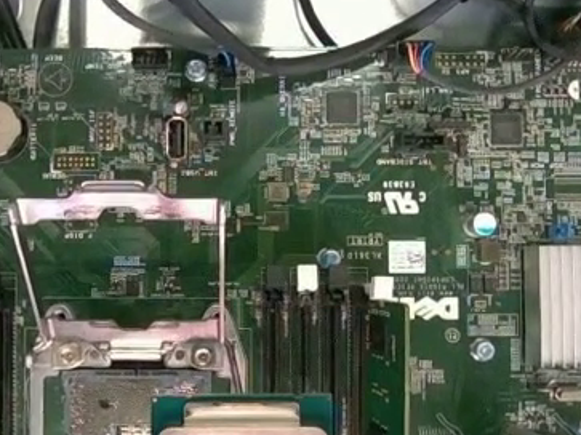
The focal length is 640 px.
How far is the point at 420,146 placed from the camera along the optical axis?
0.225 metres

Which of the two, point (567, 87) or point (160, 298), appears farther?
point (567, 87)

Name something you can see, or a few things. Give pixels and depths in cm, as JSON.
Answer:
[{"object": "circuit board", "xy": [372, 151], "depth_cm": 23.1}, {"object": "cpu cover", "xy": [117, 208], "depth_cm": 21.6}]

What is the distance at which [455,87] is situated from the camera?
221mm

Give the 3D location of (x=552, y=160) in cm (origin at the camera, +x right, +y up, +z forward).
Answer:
(9.2, 2.0, 23.8)

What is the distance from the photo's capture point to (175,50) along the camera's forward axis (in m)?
0.225

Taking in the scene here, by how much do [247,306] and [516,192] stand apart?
0.103 m

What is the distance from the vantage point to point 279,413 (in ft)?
0.518

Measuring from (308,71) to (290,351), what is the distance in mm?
96

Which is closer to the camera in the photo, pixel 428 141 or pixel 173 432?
pixel 173 432

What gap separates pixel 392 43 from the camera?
0.227 metres

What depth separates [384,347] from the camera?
0.668ft

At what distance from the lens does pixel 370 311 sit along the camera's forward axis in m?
0.214

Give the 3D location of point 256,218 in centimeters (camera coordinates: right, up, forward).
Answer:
(-1.2, 0.0, 22.4)

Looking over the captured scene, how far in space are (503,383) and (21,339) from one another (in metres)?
0.169

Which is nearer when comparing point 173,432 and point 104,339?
point 173,432

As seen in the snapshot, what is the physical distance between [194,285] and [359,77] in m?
0.094

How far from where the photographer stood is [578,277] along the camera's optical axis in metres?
0.228
